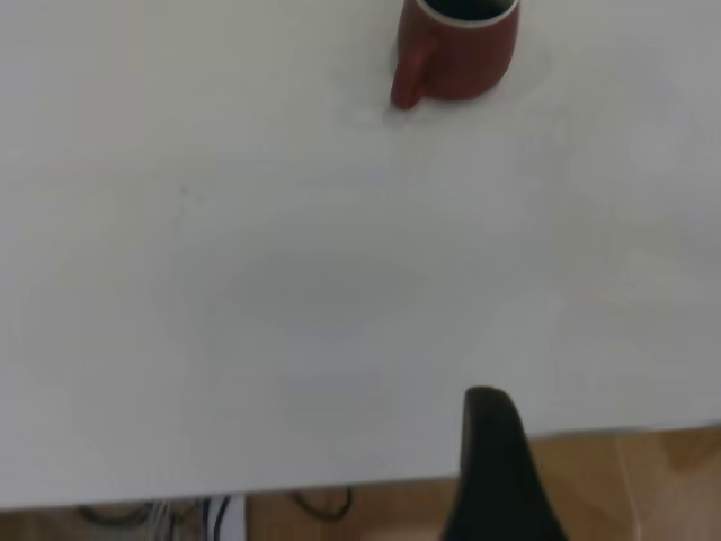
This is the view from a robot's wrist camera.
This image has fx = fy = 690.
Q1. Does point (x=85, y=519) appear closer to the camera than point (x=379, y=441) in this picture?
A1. Nope.

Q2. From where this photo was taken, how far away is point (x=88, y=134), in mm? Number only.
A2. 568

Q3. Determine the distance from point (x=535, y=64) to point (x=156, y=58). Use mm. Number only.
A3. 326

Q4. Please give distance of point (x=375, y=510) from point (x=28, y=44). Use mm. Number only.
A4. 1004

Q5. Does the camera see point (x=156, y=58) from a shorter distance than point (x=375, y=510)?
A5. Yep.

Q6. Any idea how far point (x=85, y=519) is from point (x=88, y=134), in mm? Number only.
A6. 1038

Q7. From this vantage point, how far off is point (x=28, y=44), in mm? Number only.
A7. 605

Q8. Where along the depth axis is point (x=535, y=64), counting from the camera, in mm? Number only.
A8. 595

